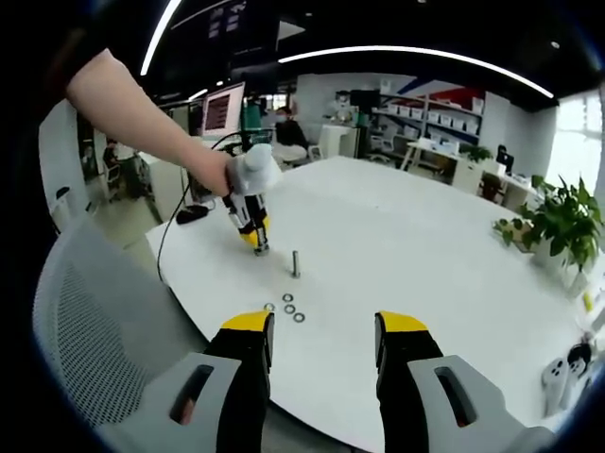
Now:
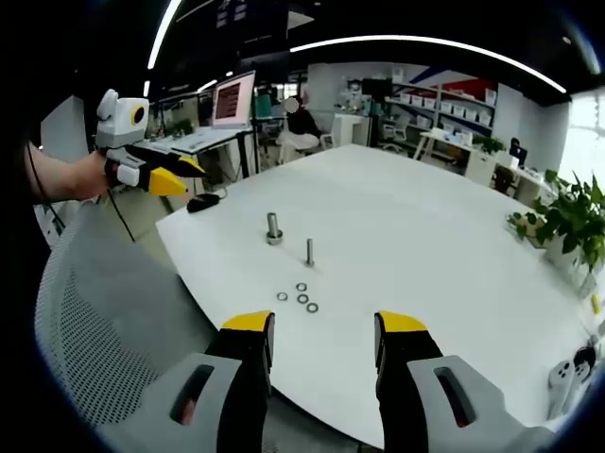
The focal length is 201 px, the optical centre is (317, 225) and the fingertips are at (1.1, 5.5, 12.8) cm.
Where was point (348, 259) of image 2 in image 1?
[334, 269]
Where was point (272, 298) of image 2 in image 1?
[260, 308]
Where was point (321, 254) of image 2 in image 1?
[309, 265]
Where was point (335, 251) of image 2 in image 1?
[321, 262]
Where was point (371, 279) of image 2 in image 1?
[359, 289]
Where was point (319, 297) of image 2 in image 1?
[307, 308]
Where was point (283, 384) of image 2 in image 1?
[274, 393]
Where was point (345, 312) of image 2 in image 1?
[333, 322]
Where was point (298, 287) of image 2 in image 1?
[285, 298]
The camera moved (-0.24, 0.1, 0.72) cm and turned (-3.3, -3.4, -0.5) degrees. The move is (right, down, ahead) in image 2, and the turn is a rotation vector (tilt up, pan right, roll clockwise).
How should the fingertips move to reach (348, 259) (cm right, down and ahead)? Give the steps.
In image 1: (334, 269)
Lens distortion: small
Corrected for the turn = (334, 269) rotated by (3.3, 3.4, 0.5) degrees = (346, 257)
Shift in x = 346 - 348 = -2 px, too small to triangulate
Depth ~ 37.7 cm
Right of the camera = (x - centre x) * depth / focal length = (348 - 317) * 37.7 / 201 = 5.8 cm
Down from the camera = (y - centre y) * depth / focal length = (259 - 225) * 37.7 / 201 = 6.4 cm
From the fingertips = (right, down, depth) - fingertips = (5.8, 6.4, 37.7) - (1.1, 5.5, 12.8) = (4.7, 0.9, 24.9) cm
Would closing now pinch that exact spot? no
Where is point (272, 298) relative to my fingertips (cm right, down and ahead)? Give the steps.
In image 1: (260, 308)
Lens distortion: small
Corrected for the turn = (260, 308) rotated by (3.3, 3.4, 0.5) degrees = (273, 293)
Shift in y = 293 - 298 = -5 px, too small to triangulate
Depth ~ 30.1 cm
Right of the camera ~ -7.2 cm
Down from the camera ~ 11.8 cm
From the fingertips = (right, down, depth) - fingertips = (-7.2, 11.8, 30.1) - (1.1, 5.5, 12.8) = (-8.3, 6.3, 17.3) cm
Would closing now pinch that exact spot? no
